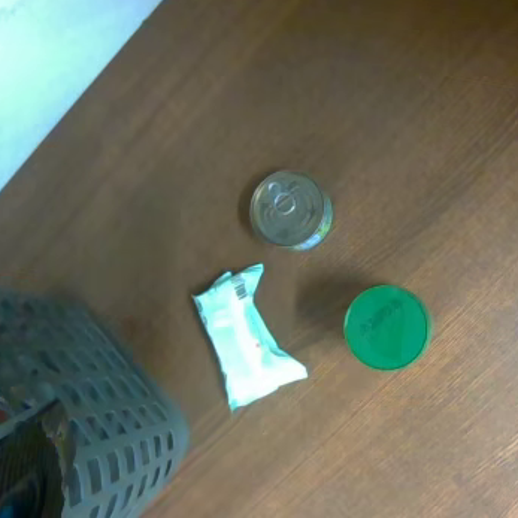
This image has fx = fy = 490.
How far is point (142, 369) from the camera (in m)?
0.51
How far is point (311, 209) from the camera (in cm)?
45.9
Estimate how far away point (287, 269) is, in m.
0.49
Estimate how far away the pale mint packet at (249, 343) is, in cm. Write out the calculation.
Physical size ~ 12.0 cm
Opposite edges: (221, 276), (269, 391)
Size in the image = sqrt((269 - 221)**2 + (391 - 276)**2) = 125 px
Depth = focal length * physical size / size in the image = 490 * 12.0 / 125 = 47.0 cm
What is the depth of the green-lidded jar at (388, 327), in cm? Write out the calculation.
Physical size ~ 6.7 cm
Opposite edges: (344, 327), (430, 327)
Size in the image = 430 - 344 = 86 px
Depth = focal length * physical size / size in the image = 490 * 6.7 / 86 = 38.2 cm
